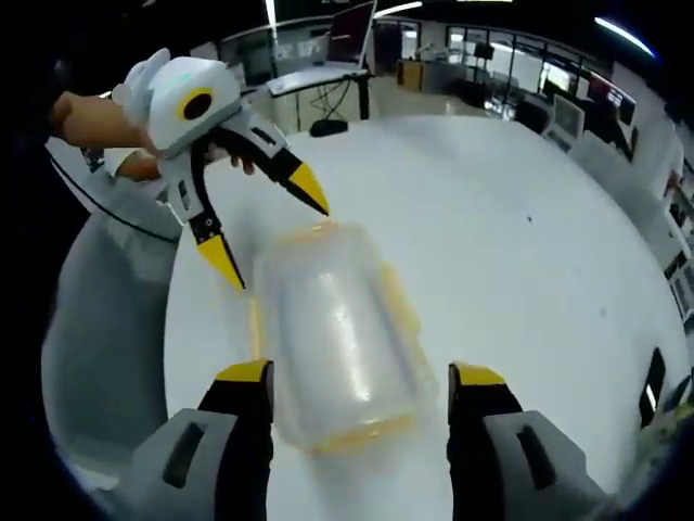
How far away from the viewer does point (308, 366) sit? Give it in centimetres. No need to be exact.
Around 20cm.

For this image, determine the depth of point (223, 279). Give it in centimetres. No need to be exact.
Around 27cm.

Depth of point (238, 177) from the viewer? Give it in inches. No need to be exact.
Around 17in.

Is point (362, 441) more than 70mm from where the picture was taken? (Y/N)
Y.

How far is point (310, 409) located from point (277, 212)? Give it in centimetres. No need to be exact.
Around 28cm.

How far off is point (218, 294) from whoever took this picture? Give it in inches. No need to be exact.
Around 10in.

